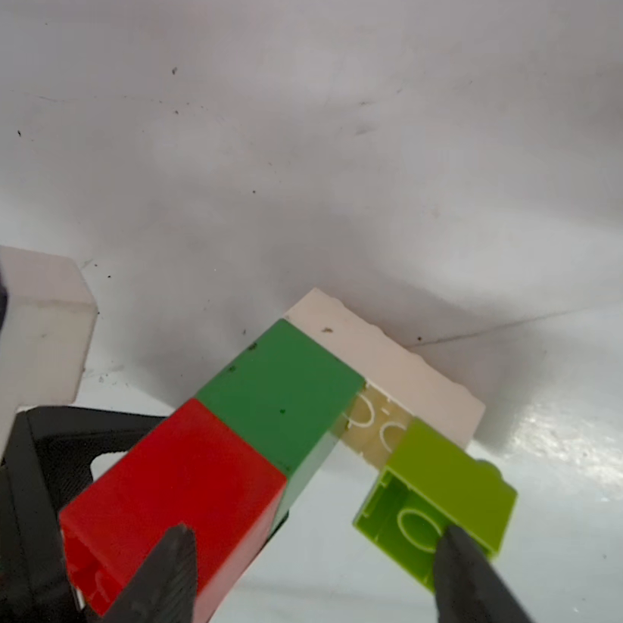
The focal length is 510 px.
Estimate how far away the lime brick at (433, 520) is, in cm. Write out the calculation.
Physical size ≈ 3.4 cm
Edge pixels: (404, 569), (472, 457)
Size in the image = √((472 − 404)² + (569 − 457)²) = 131 px
Distance = focal length × physical size / size in the image = 510 × 3.4 / 131 = 13.2 cm
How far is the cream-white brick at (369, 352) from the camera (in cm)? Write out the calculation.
Physical size ≈ 6.6 cm
Edge pixels: (296, 302), (476, 427)
Size in the image = √((476 − 296)² + (427 − 302)²) = 219 px
Distance = focal length × physical size / size in the image = 510 × 6.6 / 219 = 15.4 cm
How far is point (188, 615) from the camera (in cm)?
9.1
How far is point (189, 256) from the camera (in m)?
0.208
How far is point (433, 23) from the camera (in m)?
0.138
